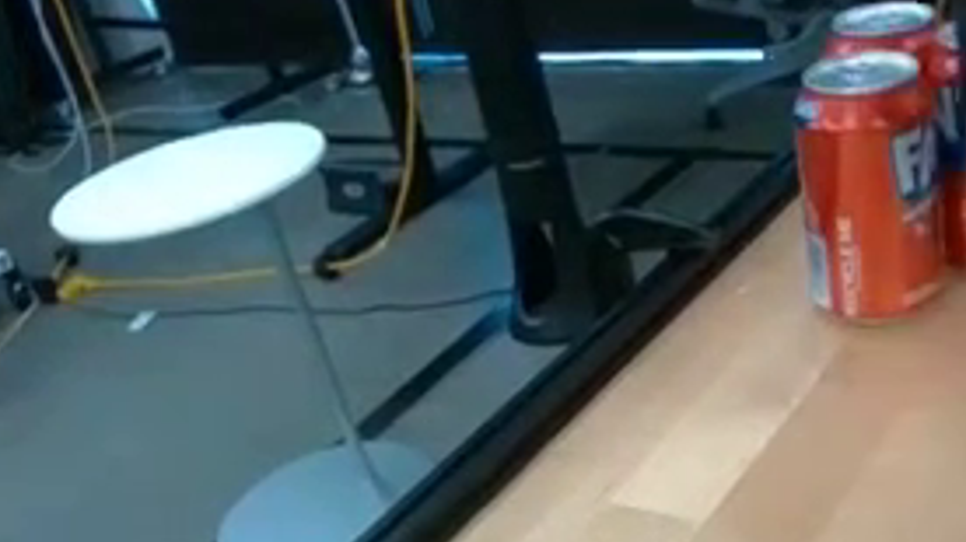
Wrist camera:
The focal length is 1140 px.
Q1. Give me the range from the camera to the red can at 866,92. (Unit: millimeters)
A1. approx. 514 mm

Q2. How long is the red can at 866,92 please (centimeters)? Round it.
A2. approx. 13 cm

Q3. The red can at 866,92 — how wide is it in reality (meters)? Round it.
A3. approx. 0.06 m

